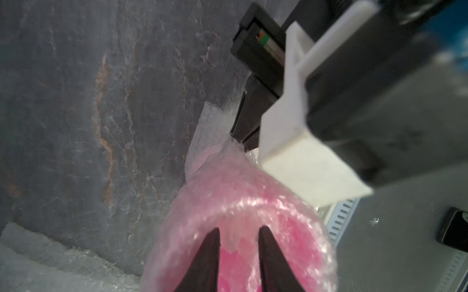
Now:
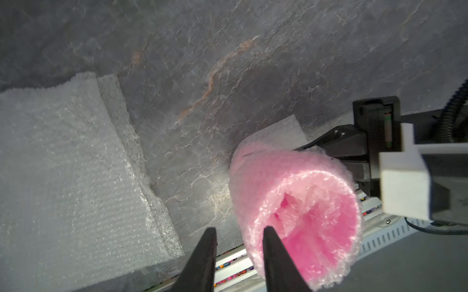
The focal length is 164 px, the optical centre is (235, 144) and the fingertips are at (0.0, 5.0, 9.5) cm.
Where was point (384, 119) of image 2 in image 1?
[262, 43]
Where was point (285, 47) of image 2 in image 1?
[142, 40]
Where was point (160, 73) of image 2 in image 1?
[50, 181]
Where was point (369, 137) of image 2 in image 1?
[262, 79]
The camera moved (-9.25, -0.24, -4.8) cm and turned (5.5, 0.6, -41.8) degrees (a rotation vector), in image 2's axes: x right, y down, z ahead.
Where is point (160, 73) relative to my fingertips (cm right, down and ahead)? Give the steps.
Same point in image 1: (50, 181)
Lens distortion: small
Without the rotation = (50, 181) rotated by (-5.5, -0.6, 41.8) degrees = (66, 62)
Disparity in x = 66 - 160 = -94 px
Pixels from centre = 66 - 235 = -169 px
Depth = (focal length · move right - pixels from centre · move ahead) / disparity = (164 · (-9.25) - (-169) · (-4.8)) / (-94) = (-1517 - 811.2) / (-94) = -2328.2 / (-94) = 24.8 cm
Right of the camera ≈ -11.3 cm
Down from the camera ≈ -10.0 cm
From the fingertips = (right, down, depth) - fingertips = (-11.3, -10.0, 24.8) - (0.0, 5.0, 9.5) = (-11.3, -15.0, 15.3) cm
Is that point where the fingertips would close? no
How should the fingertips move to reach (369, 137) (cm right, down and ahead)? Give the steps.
Same point in image 1: (262, 79)
Lens distortion: small
Without the rotation = (262, 79) rotated by (-5.5, -0.6, 41.8) degrees = (290, 128)
Disparity in x = 290 - 369 = -79 px
Pixels from centre = 290 - 235 = 55 px
Depth = (focal length · move right - pixels from centre · move ahead) / disparity = (164 · (-9.25) - 55 · (-4.8)) / (-79) = (-1517 - (-264)) / (-79) = -1253 / (-79) = 15.9 cm
Right of the camera = (x - centre x) · depth / focal length = (369 - 235) · 15.9 / 164 = 13.0 cm
Down from the camera = (y - centre y) · depth / focal length = (137 - 144) · 15.9 / 164 = -0.7 cm
From the fingertips = (right, down, depth) - fingertips = (13.0, -0.7, 15.9) - (0.0, 5.0, 9.5) = (13.0, -5.7, 6.4) cm
Is that point where the fingertips would close? no
